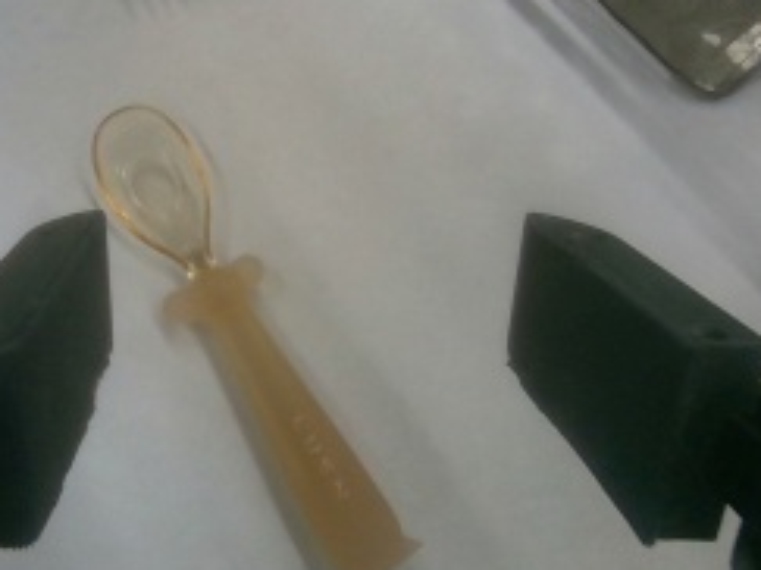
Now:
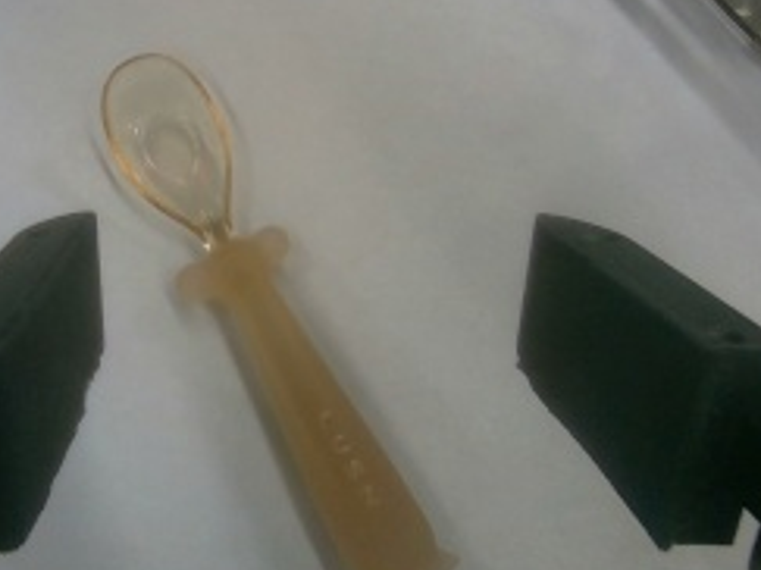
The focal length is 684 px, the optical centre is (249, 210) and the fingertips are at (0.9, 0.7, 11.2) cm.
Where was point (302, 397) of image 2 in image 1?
[277, 405]
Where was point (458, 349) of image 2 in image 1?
[421, 358]
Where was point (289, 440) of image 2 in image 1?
[267, 444]
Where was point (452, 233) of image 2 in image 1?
[413, 254]
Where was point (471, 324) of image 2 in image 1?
[432, 335]
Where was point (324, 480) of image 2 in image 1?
[298, 478]
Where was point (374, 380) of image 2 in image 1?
[344, 389]
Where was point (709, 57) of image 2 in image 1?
[636, 91]
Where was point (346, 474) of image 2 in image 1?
[317, 471]
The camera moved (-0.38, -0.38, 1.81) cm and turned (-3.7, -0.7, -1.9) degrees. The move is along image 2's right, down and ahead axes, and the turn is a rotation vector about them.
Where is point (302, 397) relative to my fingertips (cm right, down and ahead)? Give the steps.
In image 1: (277, 405)
Lens distortion: small
Without the rotation = (277, 405) rotated by (3.7, 0.7, 1.9) degrees = (279, 359)
Shift in y = 359 - 397 = -38 px
Pixels from centre = 359 - 210 = 149 px
Depth = (focal length · move down - pixels from centre · move ahead) / shift = (684 · (-0.38) - 149 · 1.81) / (-38) = (-259.92 - 269.69) / (-38) = -529.61 / (-38) = 13.9 cm
Right of the camera = (x - centre x) · depth / focal length = (302 - 249) · 13.9 / 684 = 1.1 cm
Down from the camera = (y - centre y) · depth / focal length = (397 - 210) · 13.9 / 684 = 3.8 cm
Offset = (right, down, depth) - fingertips = (1.1, 3.8, 13.9) - (0.9, 0.7, 11.2) = (0.2, 3.1, 2.7) cm
If I closed now, would that point be between the fingertips? no
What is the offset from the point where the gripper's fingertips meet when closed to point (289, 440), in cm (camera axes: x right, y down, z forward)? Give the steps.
In image 1: (267, 444)
Lens distortion: small
Without the rotation = (267, 444) rotated by (3.7, 0.7, 1.9) degrees = (268, 396)
Shift in y = 396 - 440 = -44 px
Pixels from centre = 396 - 210 = 186 px
Depth = (focal length · move down - pixels from centre · move ahead) / shift = (684 · (-0.38) - 186 · 1.81) / (-44) = (-259.92 - 336.66) / (-44) = -596.58 / (-44) = 13.6 cm
Right of the camera = (x - centre x) · depth / focal length = (289 - 249) · 13.6 / 684 = 0.8 cm
Down from the camera = (y - centre y) · depth / focal length = (440 - 210) · 13.6 / 684 = 4.6 cm
Offset = (right, down, depth) - fingertips = (0.8, 4.6, 13.6) - (0.9, 0.7, 11.2) = (-0.1, 3.9, 2.4) cm
If I closed now, would that point be between the fingertips? no
